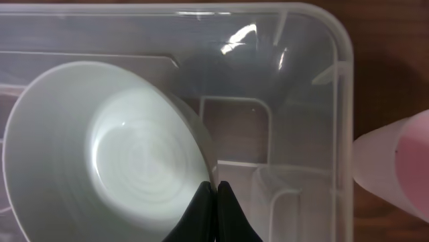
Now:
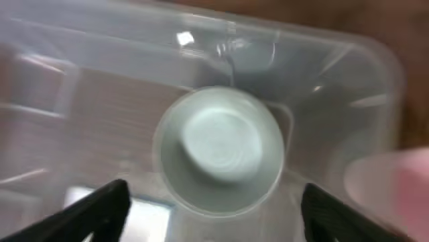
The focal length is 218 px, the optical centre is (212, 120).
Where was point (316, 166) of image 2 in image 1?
[312, 153]
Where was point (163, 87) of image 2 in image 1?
hidden
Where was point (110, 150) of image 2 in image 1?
hidden
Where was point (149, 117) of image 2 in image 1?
hidden
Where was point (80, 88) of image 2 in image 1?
hidden
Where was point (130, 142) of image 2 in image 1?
hidden
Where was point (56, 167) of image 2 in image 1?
hidden
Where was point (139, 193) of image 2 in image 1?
hidden
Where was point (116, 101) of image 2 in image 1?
hidden
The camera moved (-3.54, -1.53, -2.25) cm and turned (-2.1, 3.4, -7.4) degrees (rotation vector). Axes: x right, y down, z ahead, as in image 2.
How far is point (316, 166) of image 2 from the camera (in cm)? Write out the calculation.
In image 1: (312, 153)
Lens distortion: small
Without the rotation = (312, 153) rotated by (2.1, -3.4, 7.4) degrees = (292, 156)
Shift in x = 292 − 316 = -24 px
Pixels from centre = 292 − 212 = 80 px
Depth = (focal length × move right − pixels from centre × move ahead) / shift = (218 × (-3.54) − 80 × (-2.25)) / (-24) = (-771.72 − (-180)) / (-24) = -591.72 / (-24) = 24.7 cm
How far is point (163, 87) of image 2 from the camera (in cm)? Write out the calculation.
In image 1: hidden, so can't triangulate
Estimated depth ≈ 26.5 cm
